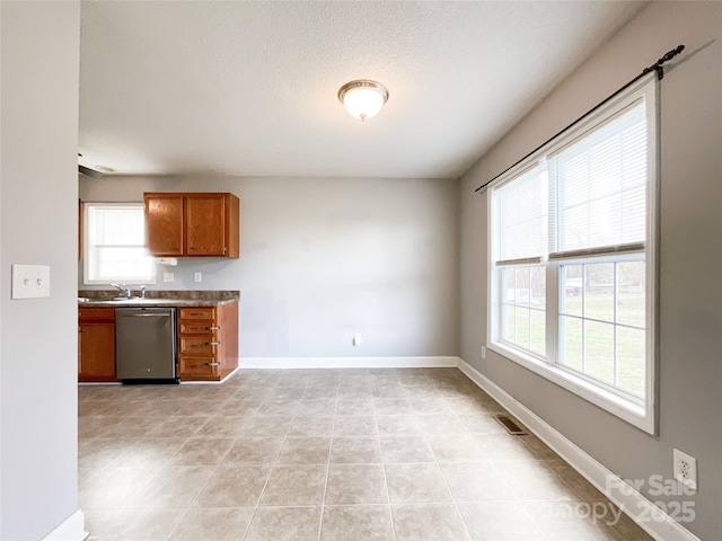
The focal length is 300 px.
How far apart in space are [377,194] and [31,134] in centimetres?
320

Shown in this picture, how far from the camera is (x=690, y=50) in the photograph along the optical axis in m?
1.20

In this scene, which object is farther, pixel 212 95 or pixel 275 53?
pixel 212 95

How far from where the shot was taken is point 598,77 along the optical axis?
1670 millimetres

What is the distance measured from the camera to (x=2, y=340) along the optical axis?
1005mm

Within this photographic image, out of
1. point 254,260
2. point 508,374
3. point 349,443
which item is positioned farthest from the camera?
point 254,260

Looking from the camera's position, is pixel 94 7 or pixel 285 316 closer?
pixel 94 7

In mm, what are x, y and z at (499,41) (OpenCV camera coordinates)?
(736, -1223, 1615)

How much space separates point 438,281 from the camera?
3.96m

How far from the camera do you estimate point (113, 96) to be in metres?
2.13

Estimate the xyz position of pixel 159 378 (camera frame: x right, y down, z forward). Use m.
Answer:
(-2.14, 1.14, 3.22)

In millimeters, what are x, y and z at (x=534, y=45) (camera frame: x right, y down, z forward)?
(939, -1221, 1645)

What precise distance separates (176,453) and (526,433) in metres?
2.41

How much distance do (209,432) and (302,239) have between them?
2.34 m

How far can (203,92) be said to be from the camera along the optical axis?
2.09 metres

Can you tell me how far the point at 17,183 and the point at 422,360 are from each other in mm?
3770

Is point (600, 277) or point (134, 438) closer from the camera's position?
point (600, 277)

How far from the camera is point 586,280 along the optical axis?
1858 millimetres

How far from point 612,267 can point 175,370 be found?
385 centimetres

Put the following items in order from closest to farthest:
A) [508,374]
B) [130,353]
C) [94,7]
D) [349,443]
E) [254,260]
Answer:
[94,7] → [349,443] → [508,374] → [130,353] → [254,260]

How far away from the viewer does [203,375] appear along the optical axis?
325 cm

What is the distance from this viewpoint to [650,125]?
1.36 meters

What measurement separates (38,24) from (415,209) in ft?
11.2
